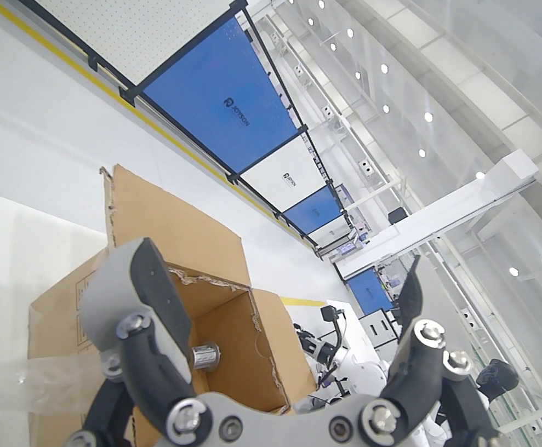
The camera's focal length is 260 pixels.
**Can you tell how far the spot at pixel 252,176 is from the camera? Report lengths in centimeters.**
It's about 373.8 centimeters away.

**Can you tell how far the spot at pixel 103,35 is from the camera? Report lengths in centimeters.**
It's about 189.1 centimeters away.

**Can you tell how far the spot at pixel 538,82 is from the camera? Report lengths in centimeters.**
It's about 540.6 centimeters away.

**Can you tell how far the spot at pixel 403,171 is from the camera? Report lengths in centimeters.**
It's about 885.7 centimeters away.

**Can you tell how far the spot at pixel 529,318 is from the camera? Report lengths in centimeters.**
It's about 718.6 centimeters away.

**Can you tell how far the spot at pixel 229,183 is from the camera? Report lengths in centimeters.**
It's about 348.0 centimeters away.

